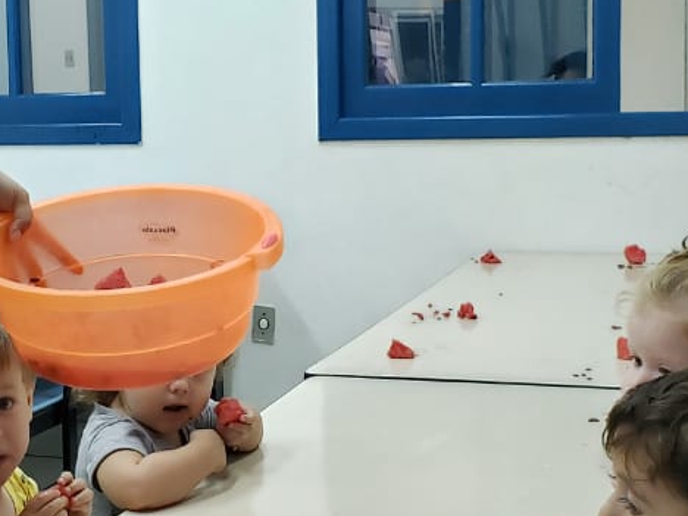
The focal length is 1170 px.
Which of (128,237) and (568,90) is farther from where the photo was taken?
(568,90)

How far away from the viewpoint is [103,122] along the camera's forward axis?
3826 mm

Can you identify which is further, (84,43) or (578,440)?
(84,43)

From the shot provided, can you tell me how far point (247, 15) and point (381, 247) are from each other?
2.78 ft

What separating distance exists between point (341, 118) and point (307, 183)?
0.23m

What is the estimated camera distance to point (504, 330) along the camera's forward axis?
253 centimetres

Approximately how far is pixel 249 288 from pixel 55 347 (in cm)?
23

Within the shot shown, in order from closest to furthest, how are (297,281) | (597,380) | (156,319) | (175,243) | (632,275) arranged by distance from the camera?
(156,319) < (175,243) < (597,380) < (632,275) < (297,281)

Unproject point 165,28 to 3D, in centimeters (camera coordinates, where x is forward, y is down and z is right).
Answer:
(373, -74, -58)

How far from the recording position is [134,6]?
373 centimetres

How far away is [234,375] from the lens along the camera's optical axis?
384 cm

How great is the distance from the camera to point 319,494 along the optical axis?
1.51 meters

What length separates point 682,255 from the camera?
165 cm

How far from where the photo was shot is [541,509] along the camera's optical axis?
1461mm

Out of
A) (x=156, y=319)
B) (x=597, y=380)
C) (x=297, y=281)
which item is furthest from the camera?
(x=297, y=281)

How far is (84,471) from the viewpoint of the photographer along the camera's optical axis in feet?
5.36

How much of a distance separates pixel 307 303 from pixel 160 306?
256 cm

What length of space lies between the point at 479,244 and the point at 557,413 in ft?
5.87

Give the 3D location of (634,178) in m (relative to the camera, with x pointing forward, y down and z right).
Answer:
(3.54, -0.24, 0.85)

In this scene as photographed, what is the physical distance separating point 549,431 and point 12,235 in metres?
0.84

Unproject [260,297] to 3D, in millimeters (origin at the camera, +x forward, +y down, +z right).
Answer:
(3760, 125, -270)

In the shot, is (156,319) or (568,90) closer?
(156,319)

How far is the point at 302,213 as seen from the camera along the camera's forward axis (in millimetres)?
3736
